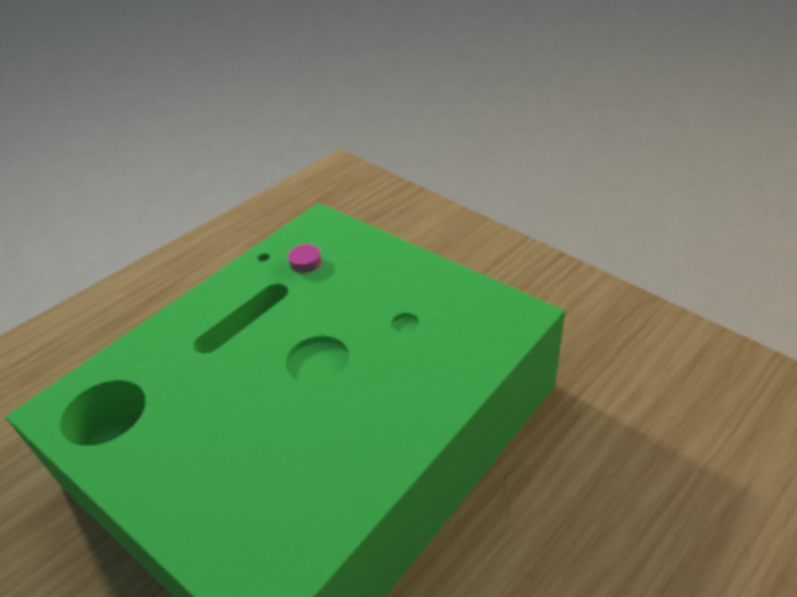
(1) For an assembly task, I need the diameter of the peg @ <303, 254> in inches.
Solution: 0.7 inches
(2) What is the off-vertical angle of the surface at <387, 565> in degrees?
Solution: 0 degrees
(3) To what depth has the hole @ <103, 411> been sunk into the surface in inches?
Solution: 1.1 inches
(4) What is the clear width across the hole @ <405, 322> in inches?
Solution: 0.6 inches
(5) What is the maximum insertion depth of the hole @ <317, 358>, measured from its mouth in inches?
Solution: 0.2 inches
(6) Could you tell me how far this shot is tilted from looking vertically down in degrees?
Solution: 48 degrees
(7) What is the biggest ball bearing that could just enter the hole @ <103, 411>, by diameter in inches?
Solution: 1.6 inches
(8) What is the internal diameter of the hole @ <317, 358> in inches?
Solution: 1.3 inches
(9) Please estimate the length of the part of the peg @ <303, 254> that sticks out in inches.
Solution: 0.3 inches
